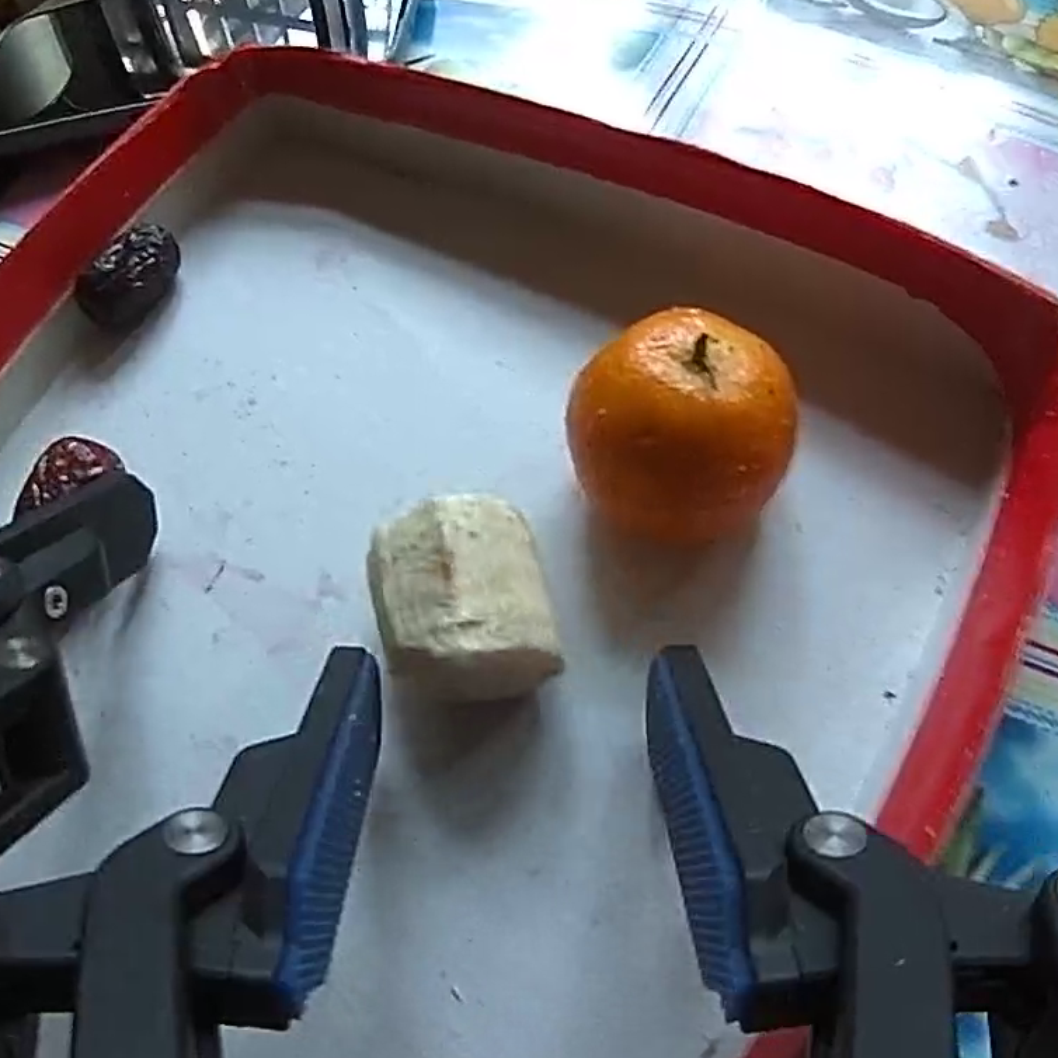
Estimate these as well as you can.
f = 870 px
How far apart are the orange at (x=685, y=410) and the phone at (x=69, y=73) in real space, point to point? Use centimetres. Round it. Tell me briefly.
The estimated distance from the phone at (x=69, y=73) to the orange at (x=685, y=410) is 24 centimetres.
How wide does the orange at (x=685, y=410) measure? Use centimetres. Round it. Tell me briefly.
The real width of the orange at (x=685, y=410) is roughly 3 centimetres.
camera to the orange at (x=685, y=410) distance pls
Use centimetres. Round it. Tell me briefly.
The camera is separated from the orange at (x=685, y=410) by 12 centimetres.
